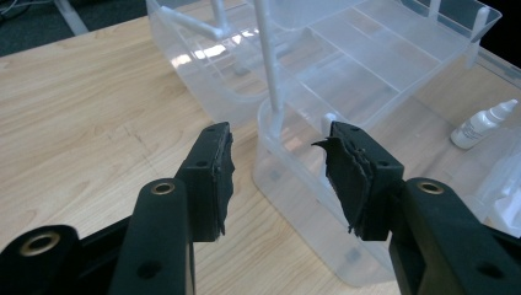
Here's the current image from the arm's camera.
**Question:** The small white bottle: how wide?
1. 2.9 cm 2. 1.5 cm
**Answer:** 1

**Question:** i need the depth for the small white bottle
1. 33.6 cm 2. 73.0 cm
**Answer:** 1

